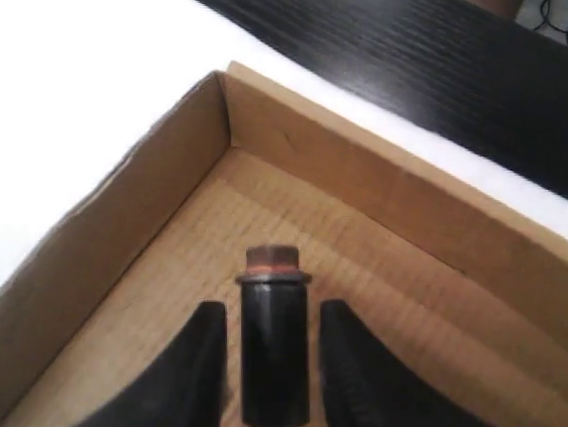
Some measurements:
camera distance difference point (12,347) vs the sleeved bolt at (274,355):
0.040 m.
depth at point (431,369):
0.161 m.
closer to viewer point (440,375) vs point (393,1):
Point (440,375).
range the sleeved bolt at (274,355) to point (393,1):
0.174 m.
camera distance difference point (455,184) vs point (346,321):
0.038 m.
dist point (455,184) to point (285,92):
0.059 m.
